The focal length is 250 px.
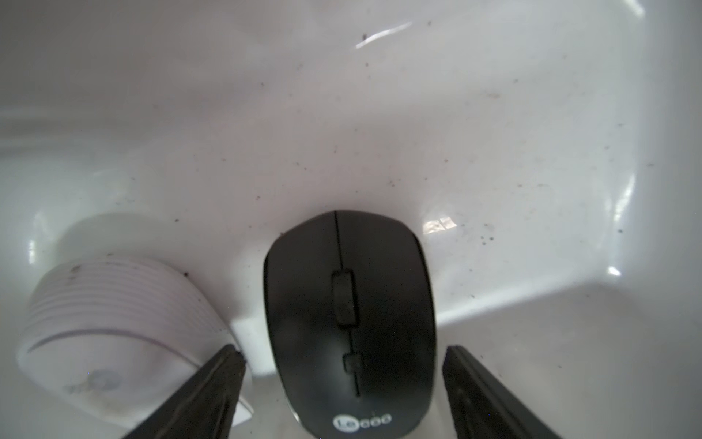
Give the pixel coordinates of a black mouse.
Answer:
(348,323)

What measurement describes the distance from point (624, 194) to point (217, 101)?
0.135 metres

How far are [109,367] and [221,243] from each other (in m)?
0.046

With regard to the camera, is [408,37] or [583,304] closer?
[408,37]

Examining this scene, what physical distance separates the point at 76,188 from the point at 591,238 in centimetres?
18.1

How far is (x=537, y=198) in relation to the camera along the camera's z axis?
8.4cm

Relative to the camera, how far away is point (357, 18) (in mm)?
64

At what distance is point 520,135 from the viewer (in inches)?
2.99

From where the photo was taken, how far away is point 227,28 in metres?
0.064

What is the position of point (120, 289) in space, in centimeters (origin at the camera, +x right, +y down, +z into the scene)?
(-7.3, 2.2, 8.0)

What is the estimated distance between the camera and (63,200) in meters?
0.083

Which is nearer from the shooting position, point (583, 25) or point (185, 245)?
point (583, 25)

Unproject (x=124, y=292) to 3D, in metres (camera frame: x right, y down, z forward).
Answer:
(-0.072, 0.023, 0.081)

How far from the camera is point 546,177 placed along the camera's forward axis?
3.20 inches

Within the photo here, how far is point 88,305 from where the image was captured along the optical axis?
0.246 ft

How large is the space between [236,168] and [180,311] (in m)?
0.053

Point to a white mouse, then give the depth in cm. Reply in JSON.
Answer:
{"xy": [110, 323], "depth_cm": 7.5}

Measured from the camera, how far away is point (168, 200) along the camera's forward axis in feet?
0.268
